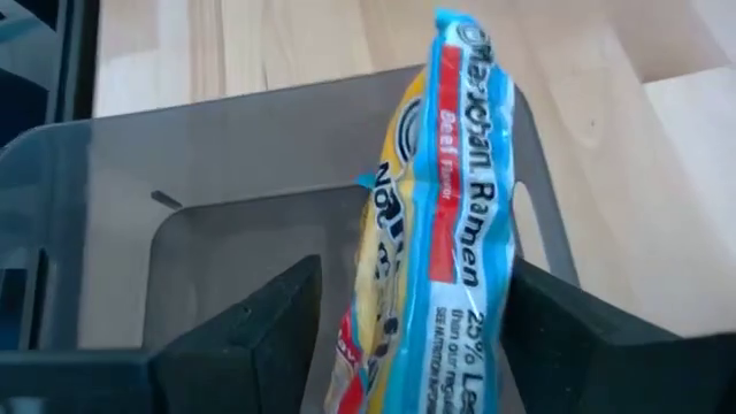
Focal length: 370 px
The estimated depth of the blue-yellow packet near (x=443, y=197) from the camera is 3.2 inches.
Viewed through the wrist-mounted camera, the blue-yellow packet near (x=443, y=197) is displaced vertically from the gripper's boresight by 1.2 inches up.
